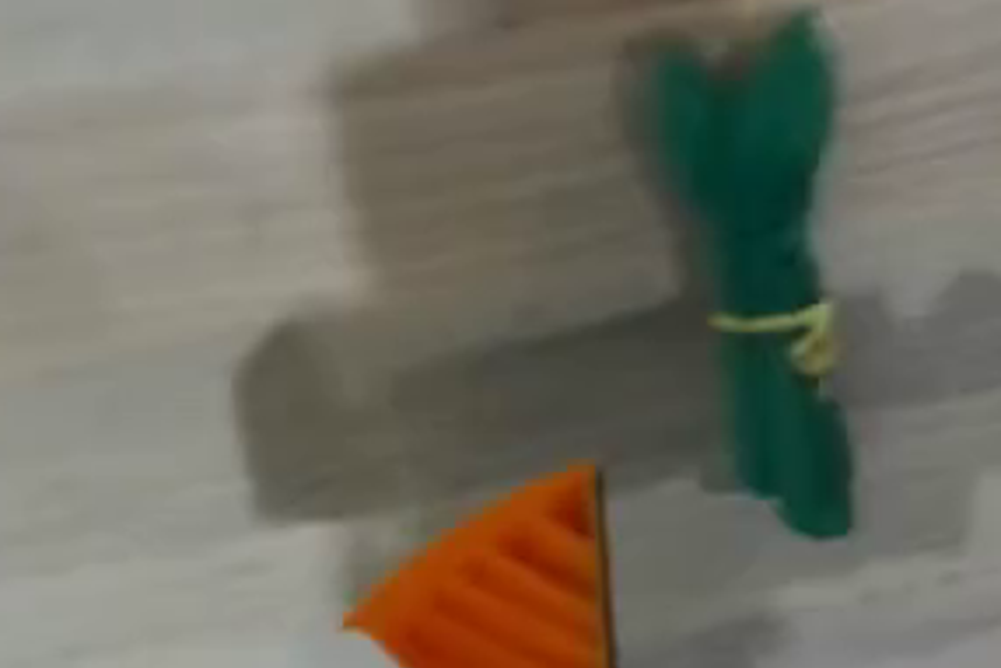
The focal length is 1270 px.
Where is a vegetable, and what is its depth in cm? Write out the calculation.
Position in the image: (768, 299)
Endpoints: (734, 39), (755, 493)
Span in pixels = √((755 - 734)² + (493 - 39)²) = 454 px
Real span ≈ 9.4 cm
Depth = focal length × real span / span in pixels = 1270 × 9.4 / 454 = 26.3 cm
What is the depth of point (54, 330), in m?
0.247
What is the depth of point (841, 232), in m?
0.273
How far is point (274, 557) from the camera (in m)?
0.270
